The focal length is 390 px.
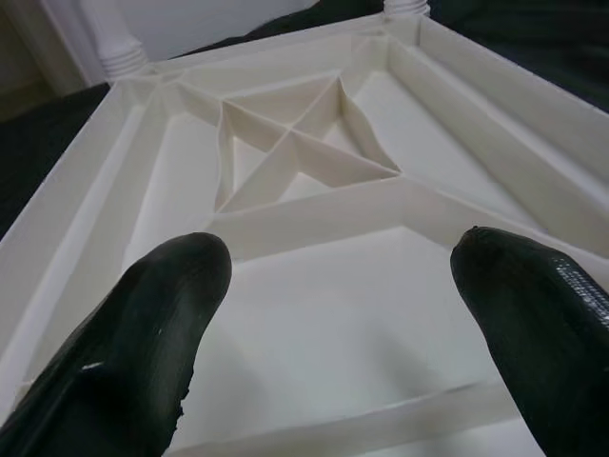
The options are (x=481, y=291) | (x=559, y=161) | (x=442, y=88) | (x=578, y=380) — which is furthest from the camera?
(x=442, y=88)

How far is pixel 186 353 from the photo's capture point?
7.7 cm

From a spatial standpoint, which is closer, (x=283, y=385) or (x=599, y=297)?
(x=599, y=297)

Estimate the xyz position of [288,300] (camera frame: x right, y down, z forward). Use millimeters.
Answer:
(-8, 32, 170)

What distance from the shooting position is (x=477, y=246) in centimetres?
9.0

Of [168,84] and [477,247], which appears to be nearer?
[477,247]

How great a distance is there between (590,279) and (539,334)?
0.043 ft

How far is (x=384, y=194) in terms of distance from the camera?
0.185 meters

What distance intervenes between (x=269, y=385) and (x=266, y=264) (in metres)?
0.066

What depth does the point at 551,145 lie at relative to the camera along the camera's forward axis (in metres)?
0.202

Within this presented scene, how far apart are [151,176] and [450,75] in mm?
230

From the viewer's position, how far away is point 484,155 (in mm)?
217

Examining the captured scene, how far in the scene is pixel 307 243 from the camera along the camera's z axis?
0.195 meters

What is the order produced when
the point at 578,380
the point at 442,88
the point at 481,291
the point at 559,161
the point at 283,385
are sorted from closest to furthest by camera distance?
1. the point at 578,380
2. the point at 481,291
3. the point at 283,385
4. the point at 559,161
5. the point at 442,88

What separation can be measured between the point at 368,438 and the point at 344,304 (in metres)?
0.056

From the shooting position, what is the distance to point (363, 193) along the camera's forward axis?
0.606ft

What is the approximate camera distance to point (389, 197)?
0.186 m

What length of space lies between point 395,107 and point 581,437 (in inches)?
10.39

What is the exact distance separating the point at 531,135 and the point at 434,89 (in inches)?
3.46

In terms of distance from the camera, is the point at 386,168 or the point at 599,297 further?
the point at 386,168

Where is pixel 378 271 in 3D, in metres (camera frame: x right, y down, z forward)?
(0.032, 0.019, 0.171)

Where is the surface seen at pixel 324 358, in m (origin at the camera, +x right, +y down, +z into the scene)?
(0.007, 0.048, 0.142)

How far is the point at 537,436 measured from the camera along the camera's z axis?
0.071 metres
